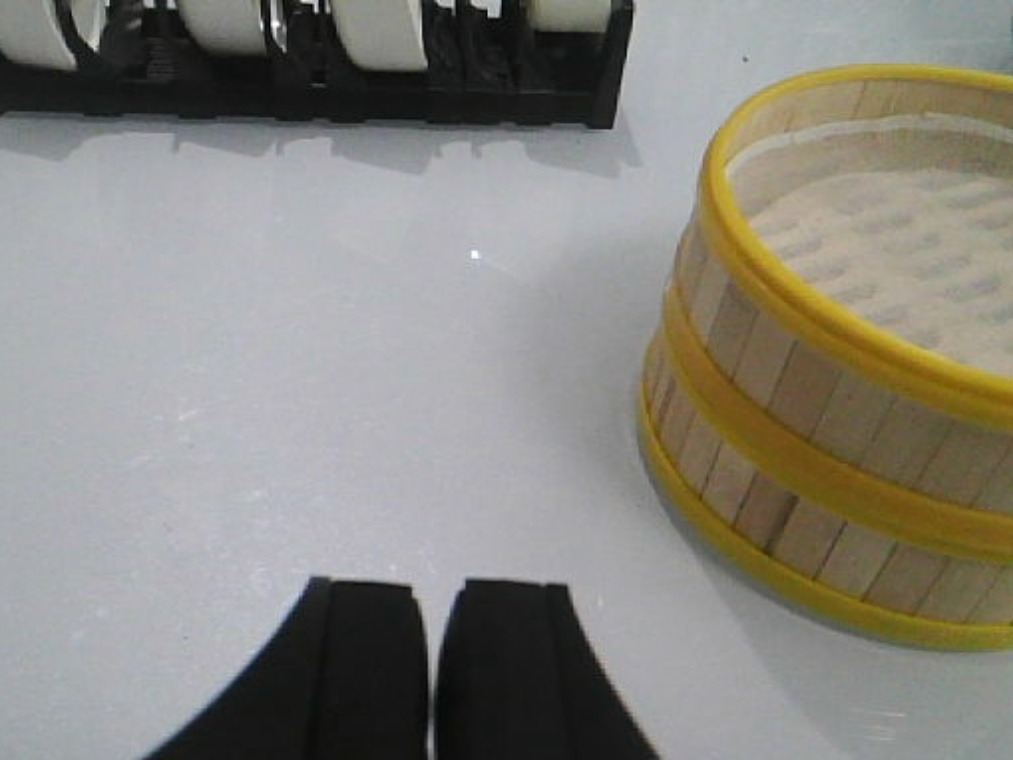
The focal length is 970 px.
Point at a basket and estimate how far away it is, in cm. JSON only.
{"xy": [856, 379], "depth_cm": 31.2}
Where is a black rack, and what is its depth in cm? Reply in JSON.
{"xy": [498, 70], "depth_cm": 63.3}
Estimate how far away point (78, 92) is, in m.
0.60
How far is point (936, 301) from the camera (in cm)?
37.3
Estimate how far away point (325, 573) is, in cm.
38.3
